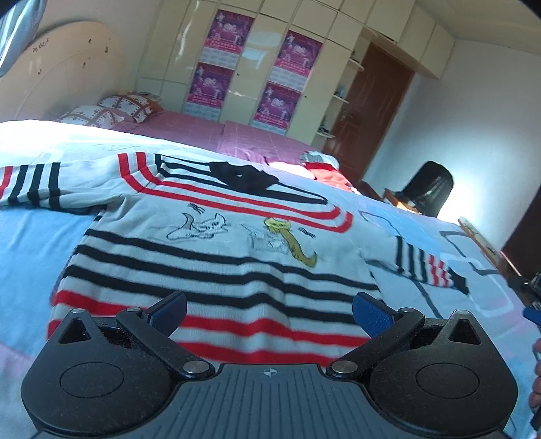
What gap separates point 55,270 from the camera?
20.6cm

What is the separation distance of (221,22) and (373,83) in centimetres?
209.6

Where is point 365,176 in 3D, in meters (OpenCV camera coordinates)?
(1.436, -0.925, 3.666)

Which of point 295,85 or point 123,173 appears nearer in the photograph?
point 123,173

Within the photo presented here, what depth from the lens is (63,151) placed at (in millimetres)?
371

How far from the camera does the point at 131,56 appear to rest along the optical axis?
156.2 centimetres

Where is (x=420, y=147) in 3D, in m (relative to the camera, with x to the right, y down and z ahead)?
(1.886, -1.147, 2.711)

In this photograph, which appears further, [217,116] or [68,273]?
[217,116]

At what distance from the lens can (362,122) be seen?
3.131 meters

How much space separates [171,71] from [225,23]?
72.4 cm

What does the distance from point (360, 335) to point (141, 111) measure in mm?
1837

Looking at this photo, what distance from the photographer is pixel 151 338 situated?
0.075 m

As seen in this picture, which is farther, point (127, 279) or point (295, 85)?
point (295, 85)

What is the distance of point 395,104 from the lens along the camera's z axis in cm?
298.6

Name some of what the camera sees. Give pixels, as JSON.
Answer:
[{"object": "bed cover", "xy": [29, 243]}]

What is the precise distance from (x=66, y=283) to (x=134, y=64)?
8.144 feet

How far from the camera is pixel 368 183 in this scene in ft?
11.946

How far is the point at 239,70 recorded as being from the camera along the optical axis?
214.7 cm
